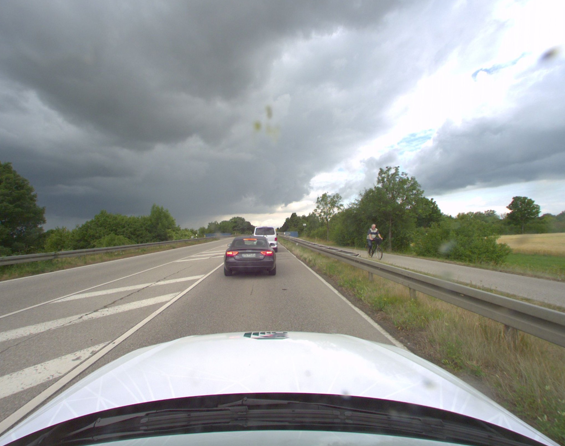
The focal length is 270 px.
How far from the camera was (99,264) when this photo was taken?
12834mm

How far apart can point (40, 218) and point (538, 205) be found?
8829cm

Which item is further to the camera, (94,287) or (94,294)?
(94,287)

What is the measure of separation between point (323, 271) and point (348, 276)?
1685 mm

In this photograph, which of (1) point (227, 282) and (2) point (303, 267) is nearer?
(1) point (227, 282)

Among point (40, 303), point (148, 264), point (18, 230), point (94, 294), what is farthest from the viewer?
point (18, 230)

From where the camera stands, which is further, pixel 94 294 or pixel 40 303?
pixel 94 294

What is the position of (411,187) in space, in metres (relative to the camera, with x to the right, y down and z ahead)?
(8.29, -2.22, 18.14)

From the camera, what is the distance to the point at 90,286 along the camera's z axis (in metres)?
7.30

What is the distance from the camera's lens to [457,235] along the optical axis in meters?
14.0

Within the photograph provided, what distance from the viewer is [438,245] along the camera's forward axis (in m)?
15.1

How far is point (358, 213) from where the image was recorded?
963 inches

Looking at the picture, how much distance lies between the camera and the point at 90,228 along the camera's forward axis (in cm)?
2891

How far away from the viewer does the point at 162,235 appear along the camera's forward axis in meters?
32.2

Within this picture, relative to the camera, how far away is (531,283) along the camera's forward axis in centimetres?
777

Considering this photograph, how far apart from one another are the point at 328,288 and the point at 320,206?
27050 mm

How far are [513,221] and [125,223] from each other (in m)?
79.7

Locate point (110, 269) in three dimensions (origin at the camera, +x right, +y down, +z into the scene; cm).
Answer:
(-741, 199, 1089)

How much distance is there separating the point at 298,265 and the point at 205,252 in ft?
34.4

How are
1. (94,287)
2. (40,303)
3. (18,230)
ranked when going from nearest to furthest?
(40,303) → (94,287) → (18,230)

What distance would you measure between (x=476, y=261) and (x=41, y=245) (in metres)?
29.2

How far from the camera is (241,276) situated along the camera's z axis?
9.20m

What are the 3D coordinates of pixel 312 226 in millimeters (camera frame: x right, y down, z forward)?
(5131, 728, 48055)
